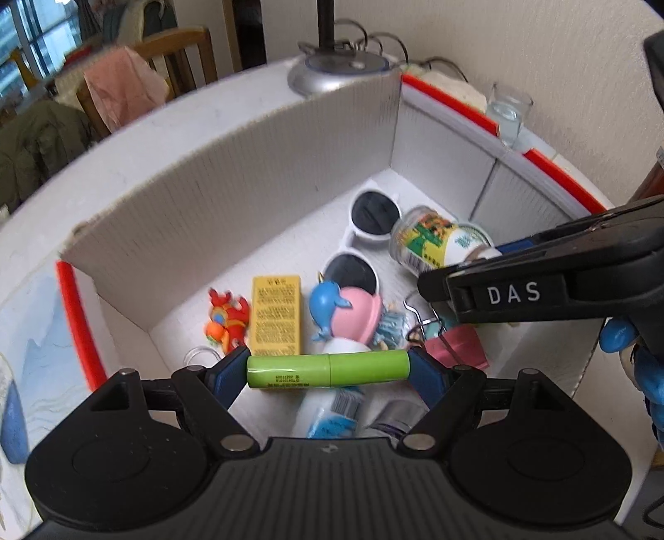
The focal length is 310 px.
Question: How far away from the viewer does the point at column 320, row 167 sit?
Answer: approx. 23.2 cm

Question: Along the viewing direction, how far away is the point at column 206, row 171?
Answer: approx. 16.6 cm

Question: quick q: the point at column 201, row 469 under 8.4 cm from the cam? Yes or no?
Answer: yes

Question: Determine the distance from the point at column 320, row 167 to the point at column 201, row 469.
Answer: approx. 22.2 cm

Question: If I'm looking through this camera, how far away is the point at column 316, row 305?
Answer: approx. 17.9 cm

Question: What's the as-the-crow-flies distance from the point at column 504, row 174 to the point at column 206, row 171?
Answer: approx. 20.4 cm

